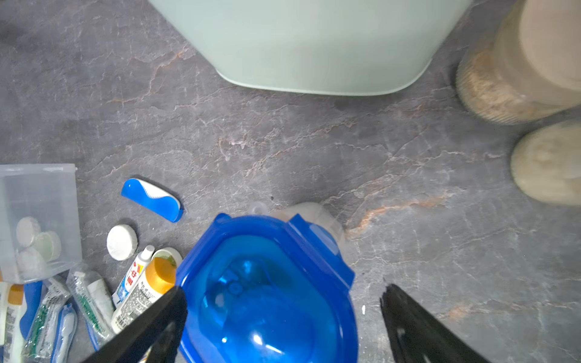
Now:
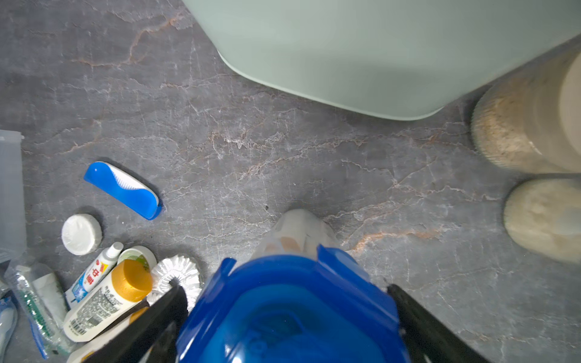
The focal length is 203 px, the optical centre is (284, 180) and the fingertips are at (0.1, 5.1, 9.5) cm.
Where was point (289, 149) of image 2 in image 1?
[286, 141]
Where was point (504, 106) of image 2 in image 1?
[484, 61]
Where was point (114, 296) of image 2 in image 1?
[148, 290]
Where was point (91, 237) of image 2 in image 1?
[129, 243]
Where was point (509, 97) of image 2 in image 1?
[485, 50]
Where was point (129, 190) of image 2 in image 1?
[156, 199]
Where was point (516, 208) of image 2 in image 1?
[521, 160]
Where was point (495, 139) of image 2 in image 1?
[481, 94]
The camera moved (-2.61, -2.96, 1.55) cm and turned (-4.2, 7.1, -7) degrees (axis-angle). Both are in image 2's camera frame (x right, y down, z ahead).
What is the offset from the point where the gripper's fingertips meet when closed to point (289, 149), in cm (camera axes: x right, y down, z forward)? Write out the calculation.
Match in image 1: (286, 141)
Lens distortion: small
Corrected for the turn = (286, 141) rotated by (4.2, -7.1, 7) degrees = (266, 124)
Disparity in y = 124 - 149 = -25 px
Pixels from centre = 124 - 180 = -56 px
Depth = (focal length * move down - pixels from centre * move ahead) / disparity = (203 * (-2.96) - (-56) * 1.55) / (-25) = (-600.88 - (-86.8)) / (-25) = -514.08 / (-25) = 20.6 cm
Right of the camera = (x - centre x) * depth / focal length = (289 - 284) * 20.6 / 203 = 0.5 cm
Down from the camera = (y - centre y) * depth / focal length = (149 - 180) * 20.6 / 203 = -3.1 cm
Offset = (right, down, depth) - fingertips = (0.5, -3.1, 20.6) - (0.1, 5.1, 9.5) = (0.4, -8.2, 11.1) cm
Is that point where the fingertips would close? no
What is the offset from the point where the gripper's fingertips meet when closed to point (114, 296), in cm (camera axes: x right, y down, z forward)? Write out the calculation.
Match in image 1: (148, 290)
Lens distortion: small
Corrected for the turn = (148, 290) rotated by (4.2, -7.1, 7) degrees = (101, 262)
Disparity in y = 262 - 296 = -34 px
Pixels from centre = 262 - 180 = 82 px
Depth = (focal length * move down - pixels from centre * move ahead) / disparity = (203 * (-2.96) - 82 * 1.55) / (-34) = (-600.88 - 127.1) / (-34) = -727.98 / (-34) = 21.4 cm
Right of the camera ≈ -17.9 cm
Down from the camera ≈ 11.4 cm
Offset = (right, down, depth) - fingertips = (-17.9, 11.4, 21.4) - (0.1, 5.1, 9.5) = (-18.0, 6.3, 11.9) cm
Is that point where the fingertips would close? no
